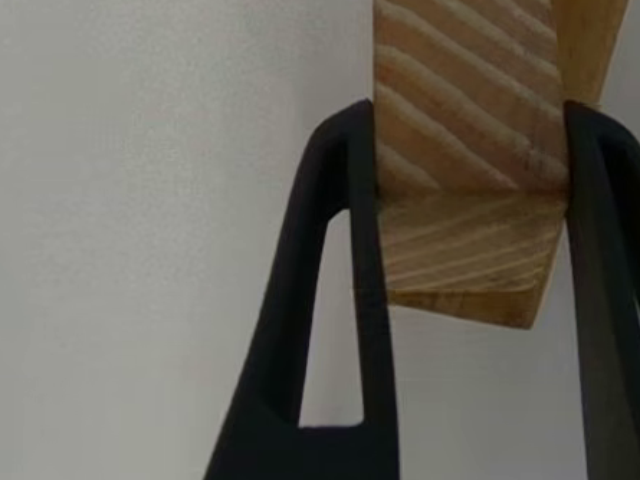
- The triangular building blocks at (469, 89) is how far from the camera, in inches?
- 4.6 inches.
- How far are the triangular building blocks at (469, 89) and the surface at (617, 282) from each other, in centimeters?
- 3.5 centimeters.
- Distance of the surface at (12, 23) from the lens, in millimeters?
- 177 millimeters.
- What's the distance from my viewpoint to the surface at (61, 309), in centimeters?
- 19.7 centimeters.
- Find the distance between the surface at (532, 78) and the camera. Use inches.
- 4.6 inches.
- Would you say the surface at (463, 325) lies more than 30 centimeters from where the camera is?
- No.
